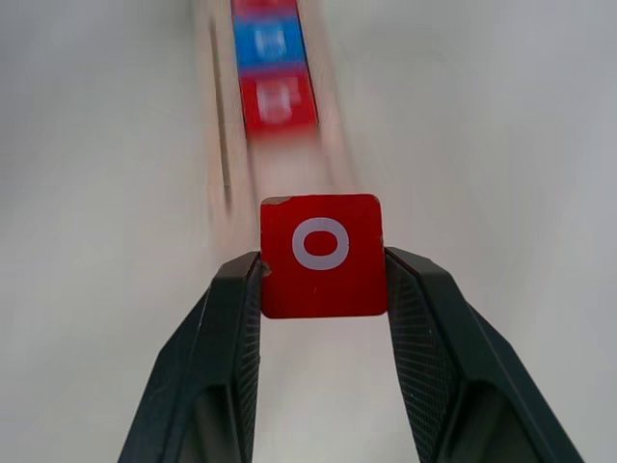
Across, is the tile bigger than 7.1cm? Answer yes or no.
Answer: no
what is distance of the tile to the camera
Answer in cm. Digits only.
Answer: 9.7
